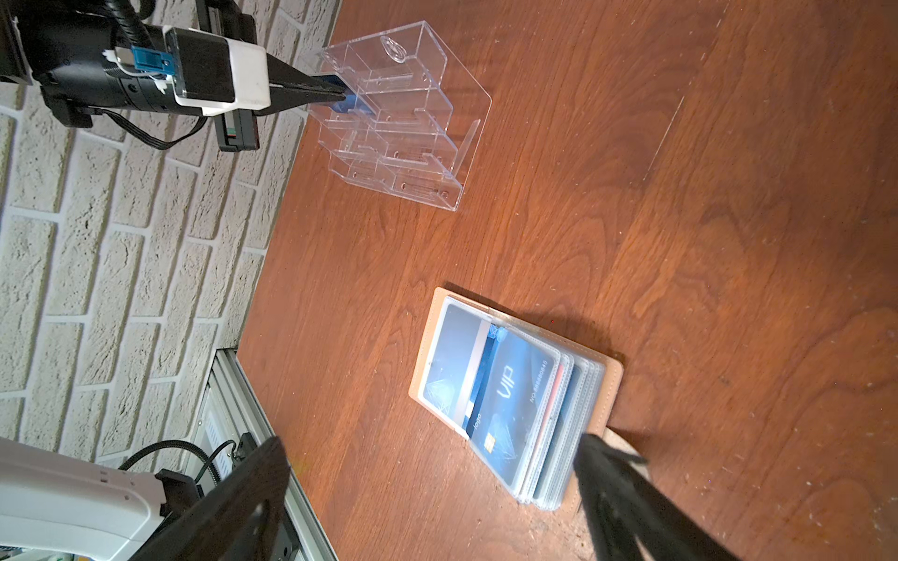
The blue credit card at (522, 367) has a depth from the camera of 21.7 centimeters.
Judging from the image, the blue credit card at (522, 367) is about 8.6 centimeters long.
